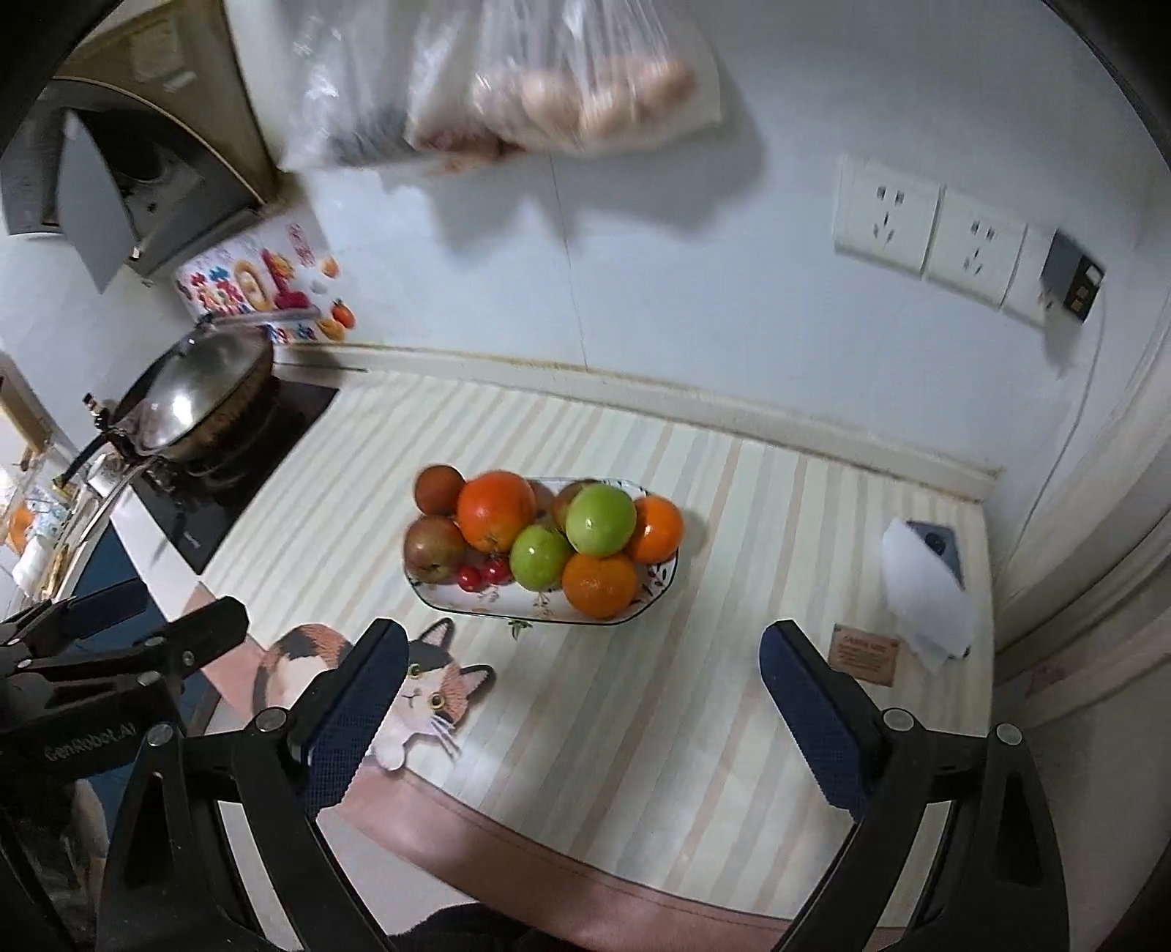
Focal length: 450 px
<question>For a two-finger grasp, how wide is the orange at pixel (599, 586), in inches? Format: JSON</question>
<answer>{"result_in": 2.5}</answer>
<question>Estimate, in the real 3D scene, the distance from the orange at pixel (599, 586) to the brown fruit at pixel (432, 547). (in inches) Format: JSON</question>
<answer>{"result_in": 6.2}</answer>
